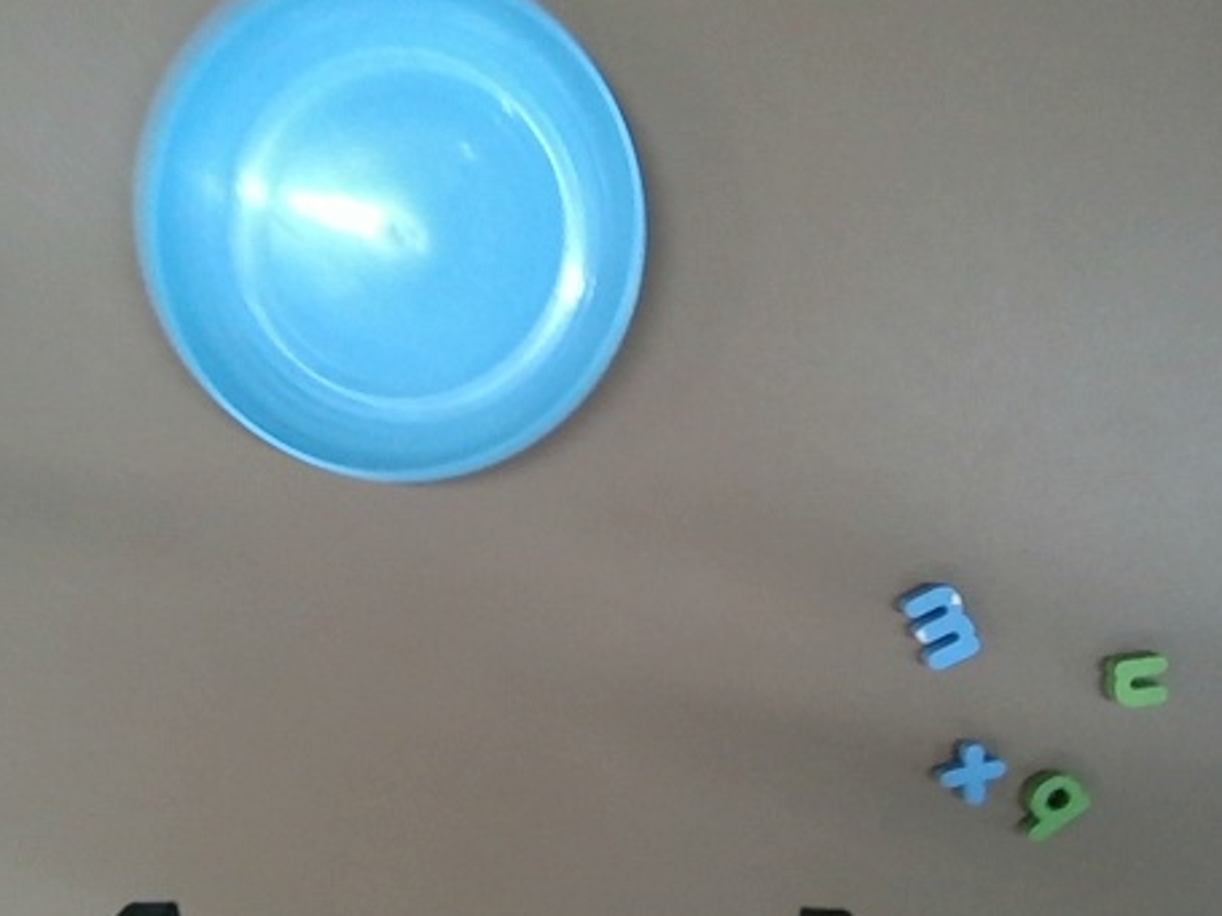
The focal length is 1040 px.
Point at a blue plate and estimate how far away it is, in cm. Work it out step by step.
Pixel: (393, 210)
Edges: (138, 214), (643, 214)
Size in the image = 643 - 138 = 505 px
True size ≈ 19.8 cm
Distance = focal length · true size / size in the image = 1040 · 19.8 / 505 = 40.8 cm
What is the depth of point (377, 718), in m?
0.481
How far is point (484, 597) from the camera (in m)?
0.469
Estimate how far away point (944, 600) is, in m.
0.465
